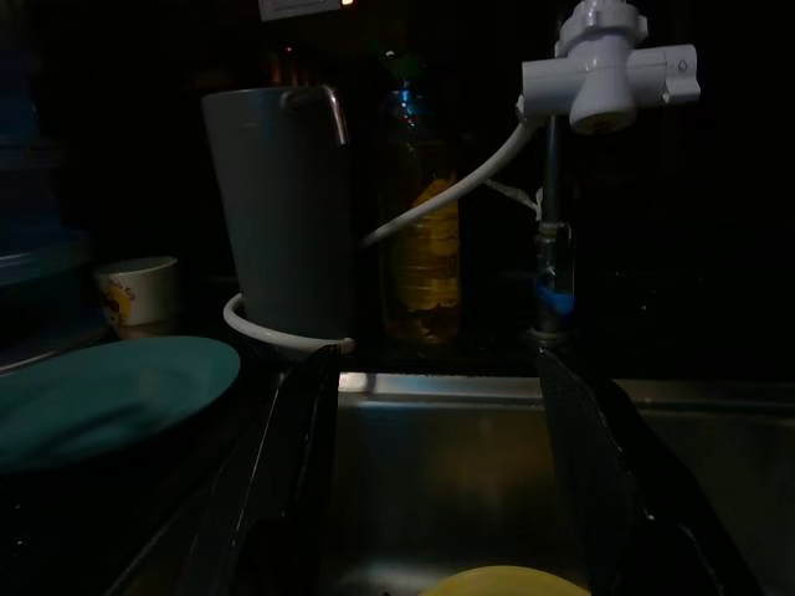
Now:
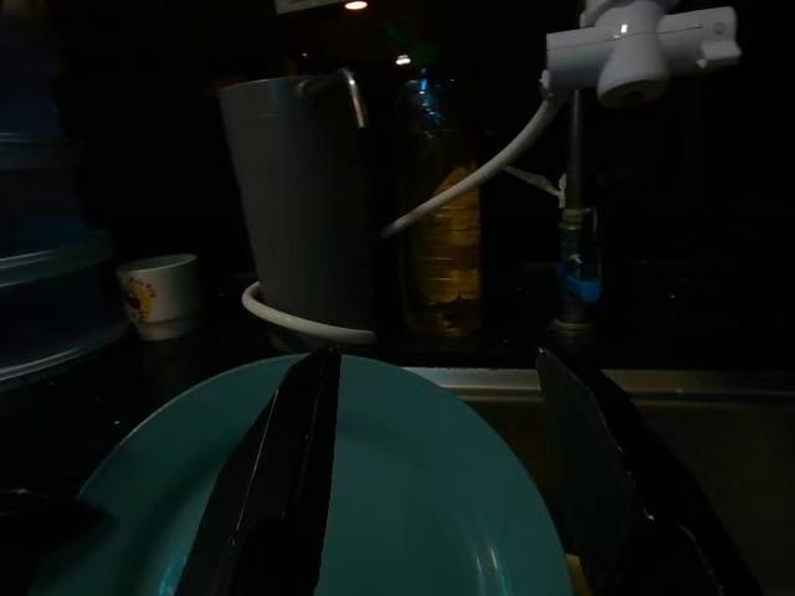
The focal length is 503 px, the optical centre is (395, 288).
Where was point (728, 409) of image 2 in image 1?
[691, 418]
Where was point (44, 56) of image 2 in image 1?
[21, 56]
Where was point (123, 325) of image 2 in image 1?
[101, 328]
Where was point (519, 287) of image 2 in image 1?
[497, 295]
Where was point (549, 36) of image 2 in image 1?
[525, 65]
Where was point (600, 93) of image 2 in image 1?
[572, 121]
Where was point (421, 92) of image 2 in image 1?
[403, 104]
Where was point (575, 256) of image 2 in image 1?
[550, 268]
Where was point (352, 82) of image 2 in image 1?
[333, 99]
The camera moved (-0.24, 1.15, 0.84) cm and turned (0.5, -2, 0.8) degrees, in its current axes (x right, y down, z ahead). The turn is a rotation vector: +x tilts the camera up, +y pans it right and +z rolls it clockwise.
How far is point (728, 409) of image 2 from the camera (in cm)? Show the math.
Match in image 1: (691, 418)
Lens distortion: small
Without the rotation = (691, 418) rotated by (-0.5, 2, -0.8) degrees = (718, 421)
Disparity in y = 421 - 409 = 12 px
Pixels from centre = 421 - 288 = 133 px
Depth = (focal length * move down - pixels from centre * move ahead) / disparity = (503 * 1.15 - 133 * 0.84) / 12 = (578.45 - 111.72) / 12 = 466.73 / 12 = 38.9 cm
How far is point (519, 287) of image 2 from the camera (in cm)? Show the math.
Match in image 1: (497, 295)
Lens distortion: small
Without the rotation = (497, 295) rotated by (-0.5, 2, -0.8) degrees = (516, 298)
Disparity in y = 298 - 287 = 11 px
Pixels from centre = 298 - 288 = 10 px
Depth = (focal length * move down - pixels from centre * move ahead) / disparity = (503 * 1.15 - 10 * 0.84) / 11 = (578.45 - 8.4) / 11 = 570.05 / 11 = 51.8 cm
